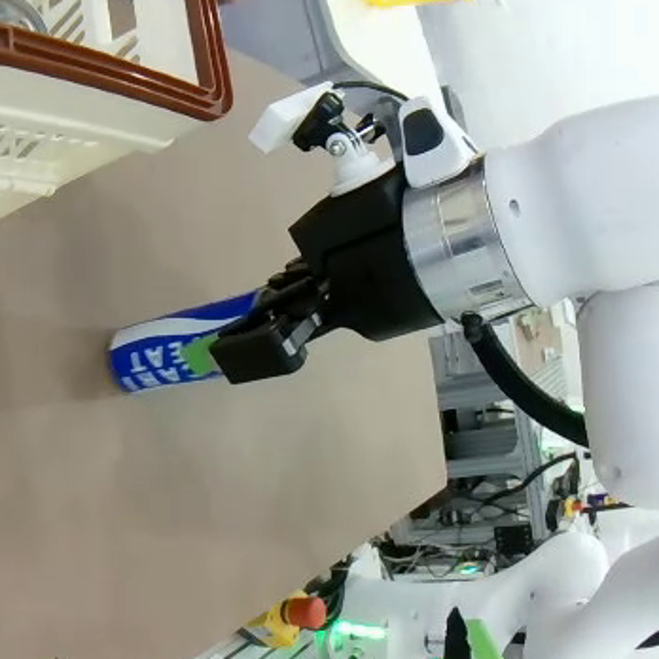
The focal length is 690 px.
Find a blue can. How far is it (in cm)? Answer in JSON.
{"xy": [167, 351], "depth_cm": 46.4}
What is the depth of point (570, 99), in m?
3.506
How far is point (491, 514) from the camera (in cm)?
261.2
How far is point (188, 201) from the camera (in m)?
0.606
